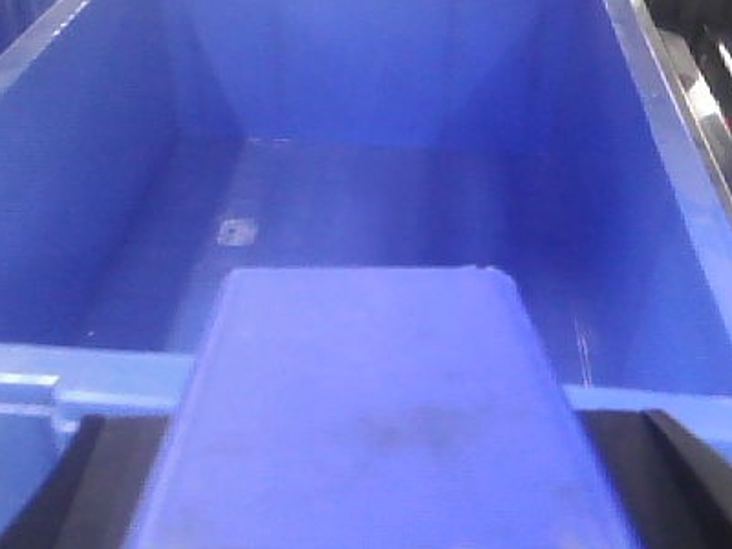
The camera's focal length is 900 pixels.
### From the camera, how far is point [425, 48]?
about 27.2 in

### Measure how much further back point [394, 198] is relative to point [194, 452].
about 23.7 in

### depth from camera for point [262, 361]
about 3.7 in

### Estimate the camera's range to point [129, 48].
about 24.5 in

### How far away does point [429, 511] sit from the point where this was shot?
about 2.9 in

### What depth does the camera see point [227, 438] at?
about 3.2 in

